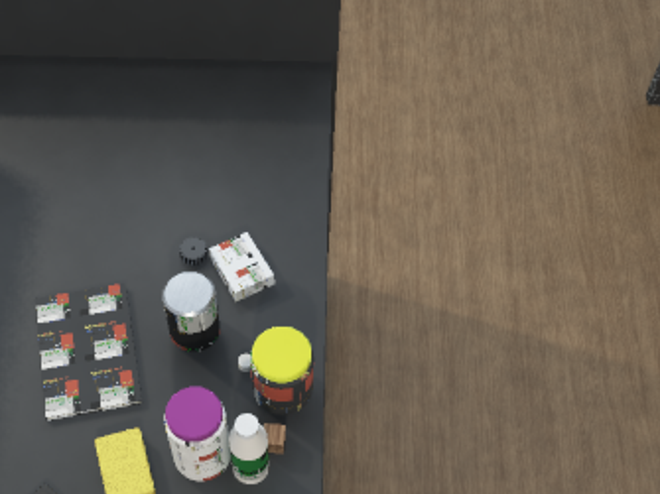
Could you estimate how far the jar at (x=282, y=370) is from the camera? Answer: 1.4 meters or so.
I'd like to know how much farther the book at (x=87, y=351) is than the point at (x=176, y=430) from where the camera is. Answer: Around 0.2 meters deeper.
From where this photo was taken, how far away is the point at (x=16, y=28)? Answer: Depth: 1.8 meters.
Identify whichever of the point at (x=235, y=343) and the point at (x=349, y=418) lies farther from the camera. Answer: The point at (x=349, y=418), I'd say.
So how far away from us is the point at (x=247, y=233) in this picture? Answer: 1.6 meters.
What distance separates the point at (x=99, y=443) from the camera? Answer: That's 1.4 meters.
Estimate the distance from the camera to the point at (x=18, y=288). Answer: Estimated at 1.6 meters.
